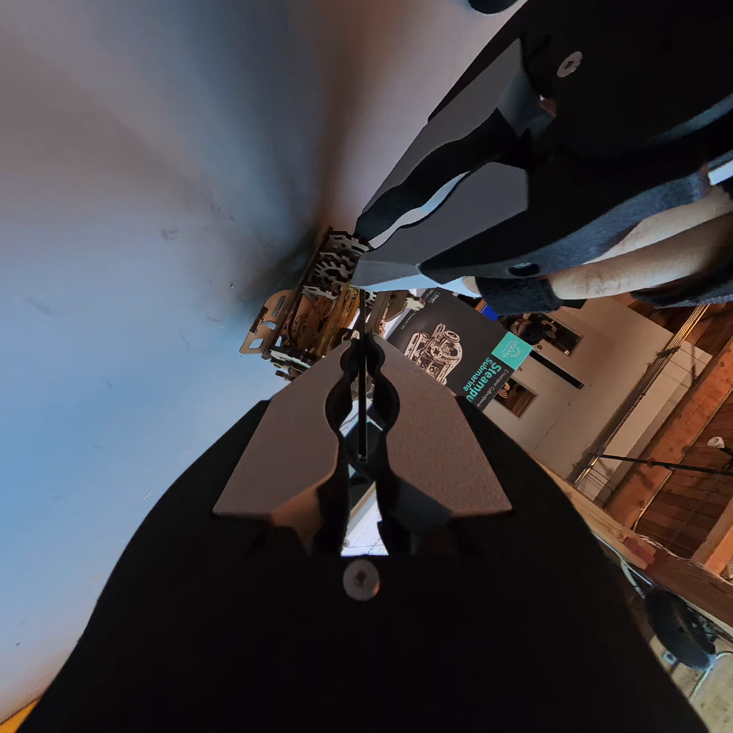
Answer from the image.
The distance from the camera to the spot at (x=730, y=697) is 224.5cm.
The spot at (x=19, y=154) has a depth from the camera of 7.5cm.
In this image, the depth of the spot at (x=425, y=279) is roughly 12.2cm.
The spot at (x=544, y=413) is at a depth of 447.9cm.
